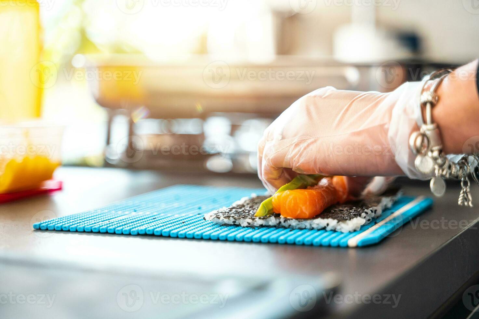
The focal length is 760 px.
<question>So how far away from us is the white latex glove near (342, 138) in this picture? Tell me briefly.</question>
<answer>Roughly 514 millimeters.</answer>
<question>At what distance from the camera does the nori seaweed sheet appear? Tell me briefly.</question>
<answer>Around 516 millimeters.</answer>
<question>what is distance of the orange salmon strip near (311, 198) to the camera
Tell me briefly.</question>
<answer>Looks like 502 millimeters.</answer>
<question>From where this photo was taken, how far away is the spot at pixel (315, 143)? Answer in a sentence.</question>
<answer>It's about 523 millimeters away.</answer>
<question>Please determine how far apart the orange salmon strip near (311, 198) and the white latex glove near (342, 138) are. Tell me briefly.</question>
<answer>Somewhere around 48 millimeters.</answer>
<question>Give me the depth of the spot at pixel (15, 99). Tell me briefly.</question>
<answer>About 687 millimeters.</answer>
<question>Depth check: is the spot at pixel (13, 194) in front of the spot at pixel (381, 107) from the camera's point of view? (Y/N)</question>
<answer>N.</answer>
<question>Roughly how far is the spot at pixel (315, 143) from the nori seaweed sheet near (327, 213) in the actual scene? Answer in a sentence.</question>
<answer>The distance is about 49 millimeters.</answer>
